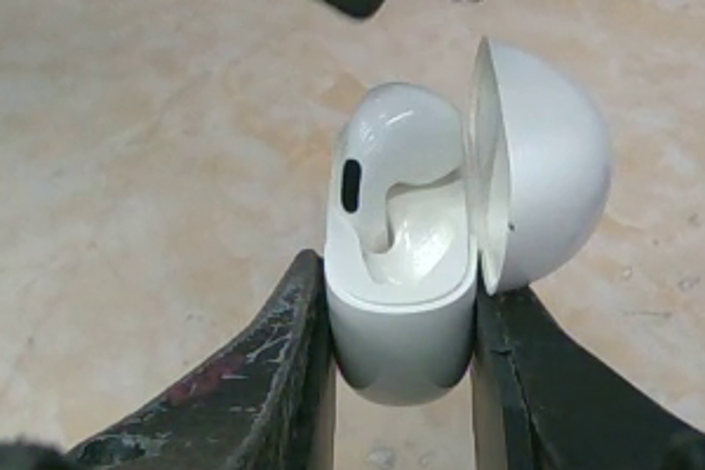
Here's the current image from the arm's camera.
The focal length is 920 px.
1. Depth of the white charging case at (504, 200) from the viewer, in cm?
Close to 11.4 centimeters.
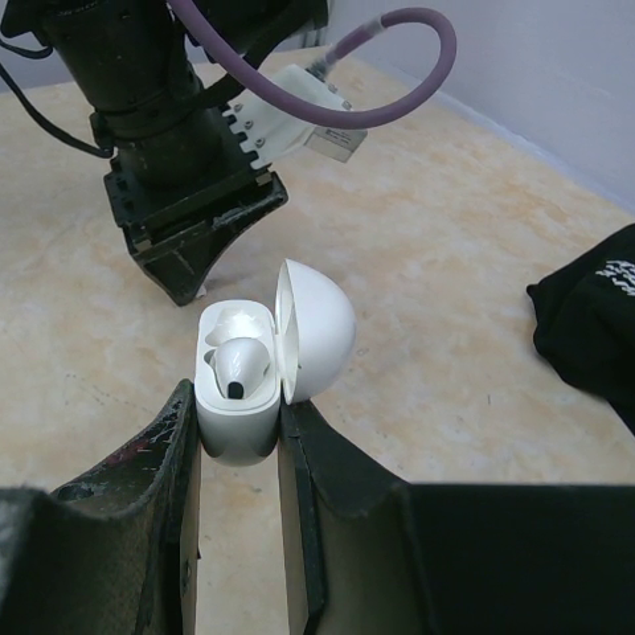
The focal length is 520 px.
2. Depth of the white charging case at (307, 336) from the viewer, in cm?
Close to 11.4 centimeters.
